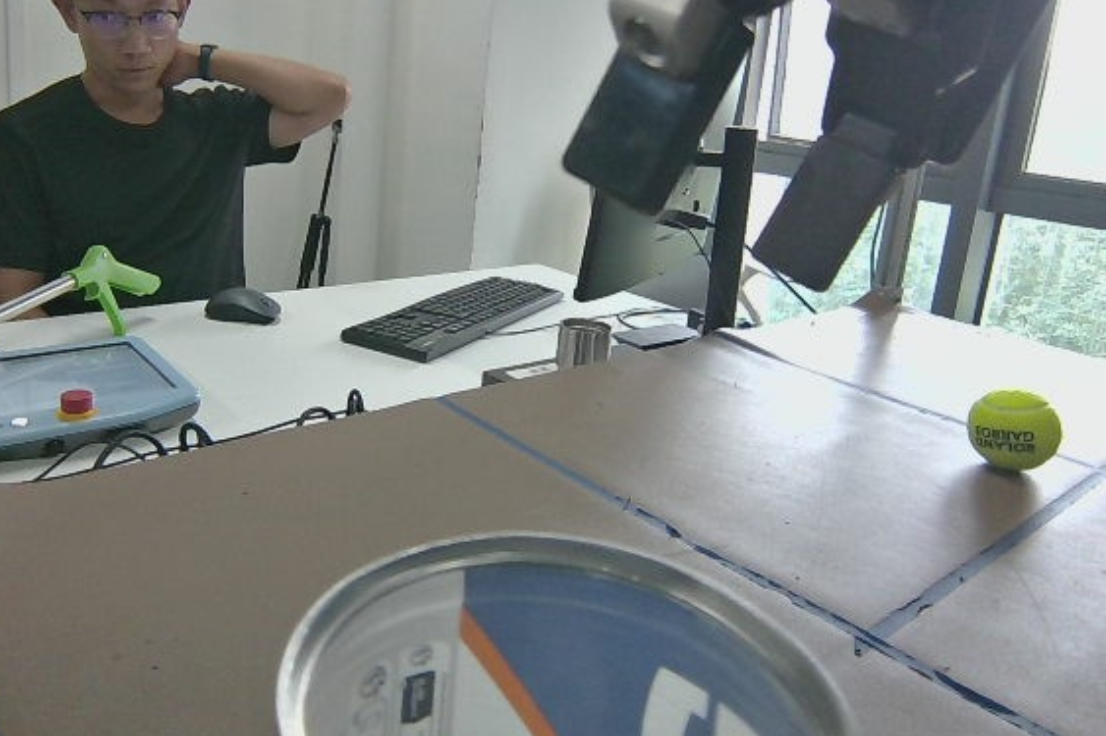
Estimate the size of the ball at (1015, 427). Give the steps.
Actual size ≈ 6.2 cm
Edge pixels: (1015, 391), (1015, 470)
Apparent size = 470 − 391 = 79 px
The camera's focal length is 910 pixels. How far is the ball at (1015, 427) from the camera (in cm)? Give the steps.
Depth = focal length × actual size ÷ apparent size = 910 × 6.2 ÷ 79 = 71.4 cm
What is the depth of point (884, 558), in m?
0.591
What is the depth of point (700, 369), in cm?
94.0
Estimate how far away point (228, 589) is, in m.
0.497
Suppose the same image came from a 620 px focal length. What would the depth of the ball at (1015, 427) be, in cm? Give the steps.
Depth = focal length × actual size ÷ apparent size = 620 × 6.2 ÷ 79 = 48.7 cm
